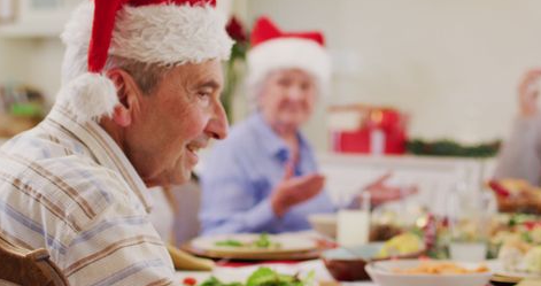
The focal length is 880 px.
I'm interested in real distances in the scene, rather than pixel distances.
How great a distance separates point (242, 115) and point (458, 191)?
329 cm

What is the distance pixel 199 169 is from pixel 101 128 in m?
3.37

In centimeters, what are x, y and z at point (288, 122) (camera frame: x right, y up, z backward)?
(6, 7, -310)

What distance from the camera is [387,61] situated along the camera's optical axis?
5.55m

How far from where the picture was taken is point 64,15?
5.72 m

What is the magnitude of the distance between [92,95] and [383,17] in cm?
455

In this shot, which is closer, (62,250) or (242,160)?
(62,250)

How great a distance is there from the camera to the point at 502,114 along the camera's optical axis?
205 inches

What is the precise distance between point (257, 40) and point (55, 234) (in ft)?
7.83

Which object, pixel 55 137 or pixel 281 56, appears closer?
pixel 55 137

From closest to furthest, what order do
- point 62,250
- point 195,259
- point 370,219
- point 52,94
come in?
point 62,250, point 195,259, point 370,219, point 52,94

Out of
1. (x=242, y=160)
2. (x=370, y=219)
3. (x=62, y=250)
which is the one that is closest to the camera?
(x=62, y=250)

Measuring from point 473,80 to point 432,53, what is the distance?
312 mm

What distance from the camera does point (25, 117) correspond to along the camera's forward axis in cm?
558

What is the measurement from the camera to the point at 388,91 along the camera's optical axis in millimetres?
5546

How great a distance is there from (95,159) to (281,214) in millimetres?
1369

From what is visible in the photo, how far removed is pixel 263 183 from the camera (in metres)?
2.95

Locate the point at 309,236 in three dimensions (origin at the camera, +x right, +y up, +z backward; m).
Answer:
(0.10, -0.24, -2.31)

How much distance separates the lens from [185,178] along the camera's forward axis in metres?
1.35

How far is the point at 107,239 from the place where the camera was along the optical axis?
103 centimetres

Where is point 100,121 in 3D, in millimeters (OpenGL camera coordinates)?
(-241, 31, -1251)

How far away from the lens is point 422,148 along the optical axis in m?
4.93

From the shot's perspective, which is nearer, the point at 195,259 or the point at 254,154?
the point at 195,259
